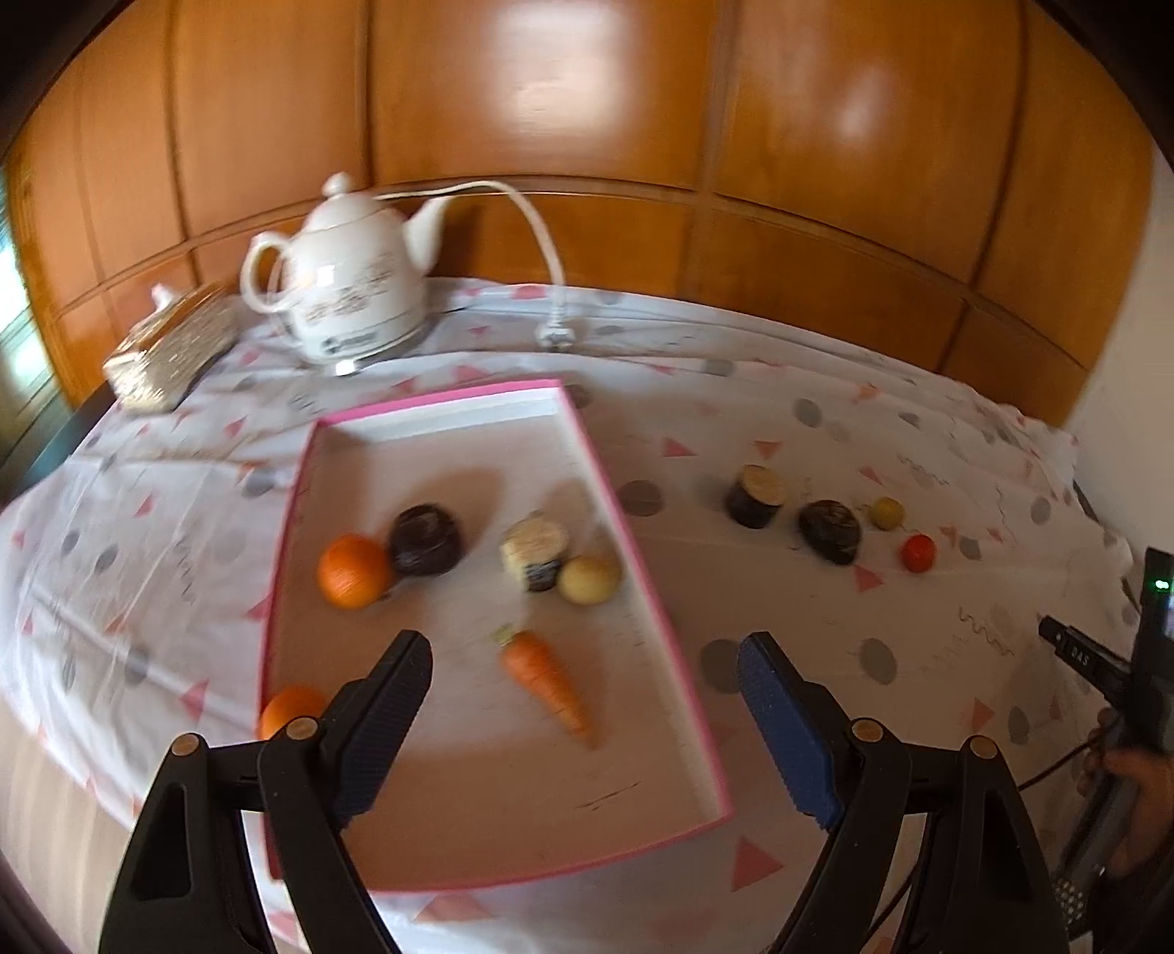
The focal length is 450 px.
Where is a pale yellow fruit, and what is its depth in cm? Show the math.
Position in the image: (588, 579)
Edge pixels: (558, 576), (619, 584)
Apparent span = √((619 - 558)² + (584 - 576)²) = 62 px
Physical span ≈ 3.0 cm
Distance = focal length · physical span / apparent span = 450 · 3.0 / 62 = 21.8 cm
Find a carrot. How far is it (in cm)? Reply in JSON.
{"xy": [542, 678], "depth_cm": 18.6}
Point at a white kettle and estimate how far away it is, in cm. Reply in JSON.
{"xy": [345, 293], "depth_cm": 33.2}
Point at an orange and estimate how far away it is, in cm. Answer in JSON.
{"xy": [354, 572], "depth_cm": 19.8}
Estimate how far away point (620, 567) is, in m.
0.230
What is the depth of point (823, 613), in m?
0.238
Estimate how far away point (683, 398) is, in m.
0.369
